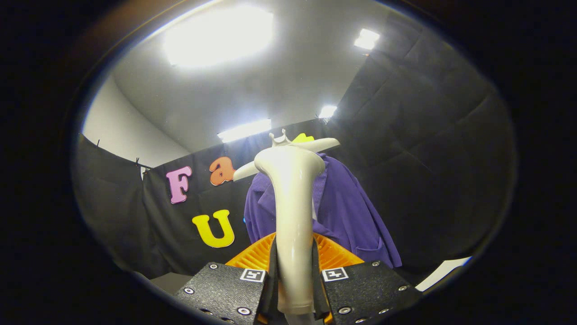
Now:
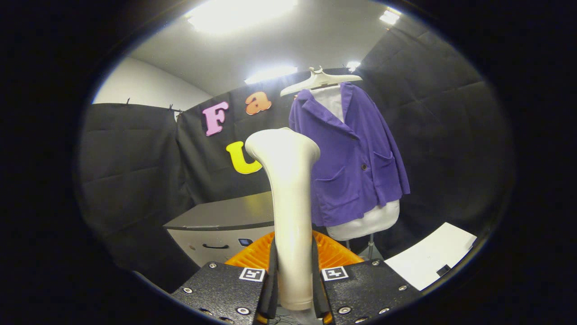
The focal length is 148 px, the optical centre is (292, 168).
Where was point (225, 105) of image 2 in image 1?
[188, 171]
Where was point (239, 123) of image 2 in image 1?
[203, 194]
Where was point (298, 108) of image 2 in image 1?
[254, 202]
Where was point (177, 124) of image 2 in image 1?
[143, 183]
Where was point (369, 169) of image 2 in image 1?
hidden
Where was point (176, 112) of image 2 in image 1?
[142, 167]
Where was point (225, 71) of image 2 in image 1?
[199, 124]
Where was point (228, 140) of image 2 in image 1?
[193, 212]
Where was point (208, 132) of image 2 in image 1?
[172, 200]
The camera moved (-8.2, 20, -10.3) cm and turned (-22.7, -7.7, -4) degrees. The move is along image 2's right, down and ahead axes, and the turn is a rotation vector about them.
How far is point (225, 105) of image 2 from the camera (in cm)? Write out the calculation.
Same point in image 1: (188, 171)
Lens distortion: too large to triangulate
Depth ≈ 109.6 cm
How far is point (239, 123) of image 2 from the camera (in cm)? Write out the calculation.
Same point in image 1: (203, 194)
Lens distortion: too large to triangulate
Depth ≈ 109.8 cm
